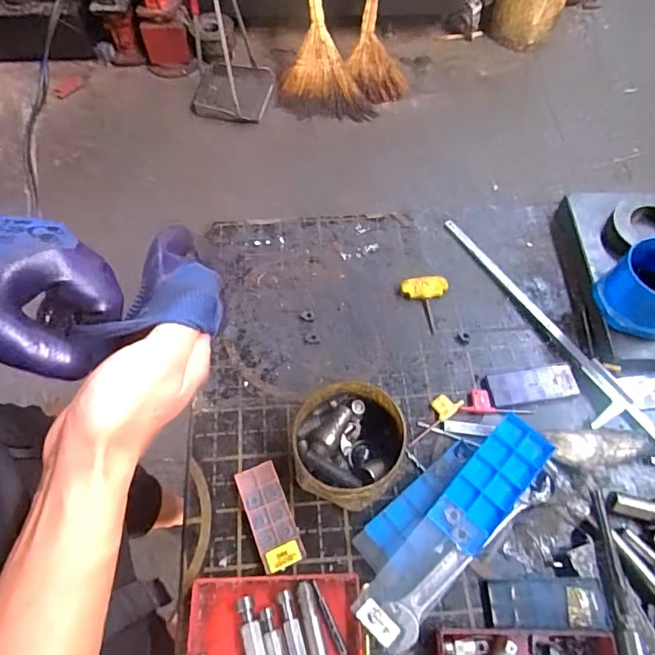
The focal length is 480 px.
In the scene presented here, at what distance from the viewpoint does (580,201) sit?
626 millimetres

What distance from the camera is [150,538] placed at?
1129 mm

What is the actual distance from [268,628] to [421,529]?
163 millimetres

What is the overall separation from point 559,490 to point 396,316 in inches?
9.98

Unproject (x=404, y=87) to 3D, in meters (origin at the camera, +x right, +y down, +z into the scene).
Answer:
(0.292, -0.907, 1.827)

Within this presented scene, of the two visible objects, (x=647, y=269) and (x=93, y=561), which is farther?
(x=647, y=269)

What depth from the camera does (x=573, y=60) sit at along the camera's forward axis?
185.3cm

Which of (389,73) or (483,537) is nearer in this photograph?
(483,537)

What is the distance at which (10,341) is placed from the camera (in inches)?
11.28

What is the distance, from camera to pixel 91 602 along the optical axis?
0.246 metres

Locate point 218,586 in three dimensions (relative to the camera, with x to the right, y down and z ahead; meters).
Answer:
(-0.102, 0.241, 0.451)

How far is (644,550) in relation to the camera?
0.457 metres

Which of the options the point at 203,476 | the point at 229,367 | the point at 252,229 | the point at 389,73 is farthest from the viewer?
the point at 389,73

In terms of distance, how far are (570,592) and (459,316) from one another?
0.972 feet

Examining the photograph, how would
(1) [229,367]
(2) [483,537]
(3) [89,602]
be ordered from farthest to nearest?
(1) [229,367] → (2) [483,537] → (3) [89,602]

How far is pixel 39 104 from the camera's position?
182.6cm

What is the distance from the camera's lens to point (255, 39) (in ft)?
6.552

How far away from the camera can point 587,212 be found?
62.0 cm

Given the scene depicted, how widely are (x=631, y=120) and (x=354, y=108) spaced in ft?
3.203

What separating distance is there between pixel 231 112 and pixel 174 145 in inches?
10.13

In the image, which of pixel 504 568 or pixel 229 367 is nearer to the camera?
pixel 504 568

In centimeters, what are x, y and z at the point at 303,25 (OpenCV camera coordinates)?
(-10.0, -123.1, 197.2)

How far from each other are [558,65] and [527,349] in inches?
69.79
